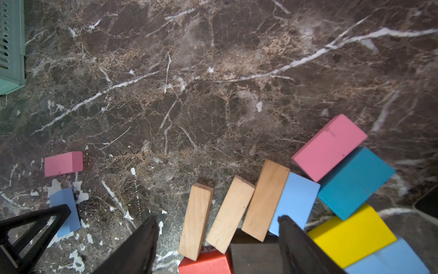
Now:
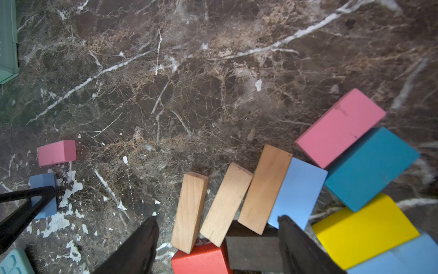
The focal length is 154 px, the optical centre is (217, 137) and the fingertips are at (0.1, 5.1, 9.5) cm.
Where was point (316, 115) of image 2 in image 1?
[309, 135]
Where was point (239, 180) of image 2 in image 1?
[243, 192]
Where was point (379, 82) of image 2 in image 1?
[361, 108]
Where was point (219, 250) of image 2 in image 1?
[224, 257]
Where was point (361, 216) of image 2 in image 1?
[349, 223]
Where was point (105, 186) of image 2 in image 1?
[112, 196]
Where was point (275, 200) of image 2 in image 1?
[275, 209]
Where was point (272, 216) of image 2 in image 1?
[272, 224]
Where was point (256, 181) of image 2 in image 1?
[258, 192]
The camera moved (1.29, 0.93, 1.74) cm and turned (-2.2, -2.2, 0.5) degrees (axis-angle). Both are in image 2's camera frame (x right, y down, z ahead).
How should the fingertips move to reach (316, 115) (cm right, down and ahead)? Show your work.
In image 1: (309, 135)
Lens distortion: small, but non-square pixels can throw off triangulation
Depth by eye ≈ 14.4 cm
Right of the camera ≈ 9.3 cm
Down from the camera ≈ -1.9 cm
From the fingertips = (right, down, depth) - fingertips = (9.3, -1.9, 14.4) - (0.1, 5.1, 9.5) = (9.2, -7.0, 4.9) cm
Between the fingers? no
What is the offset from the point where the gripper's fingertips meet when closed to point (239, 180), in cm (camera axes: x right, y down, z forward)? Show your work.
In image 1: (243, 192)
Lens distortion: small
Corrected for the turn = (243, 192) rotated by (2.2, 2.2, -0.5) degrees = (249, 186)
Disparity in x = 249 - 239 = 10 px
Pixels from centre = 249 - 217 = 32 px
Depth = (focal length × move right - pixels from centre × move ahead) / disparity = (154 × 1.29 - 32 × 1.74) / 10 = (198.66 - 55.68) / 10 = 142.98 / 10 = 14.3 cm
Right of the camera ≈ 2.1 cm
Down from the camera ≈ 3.8 cm
From the fingertips = (right, down, depth) - fingertips = (2.1, 3.8, 14.3) - (0.1, 5.1, 9.5) = (2.0, -1.3, 4.8) cm
Between the fingers? no
